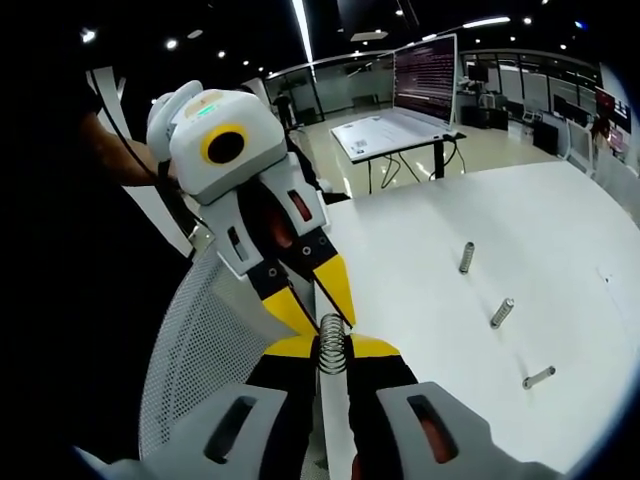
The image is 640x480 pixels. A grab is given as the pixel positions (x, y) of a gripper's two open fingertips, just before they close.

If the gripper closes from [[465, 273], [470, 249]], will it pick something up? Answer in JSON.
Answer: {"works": true}

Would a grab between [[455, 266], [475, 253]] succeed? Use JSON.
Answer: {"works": true}

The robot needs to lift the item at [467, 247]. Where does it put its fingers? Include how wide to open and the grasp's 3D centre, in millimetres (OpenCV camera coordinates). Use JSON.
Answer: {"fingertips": [[450, 253], [483, 267]], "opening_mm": 58, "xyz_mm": [206, 22, 267]}

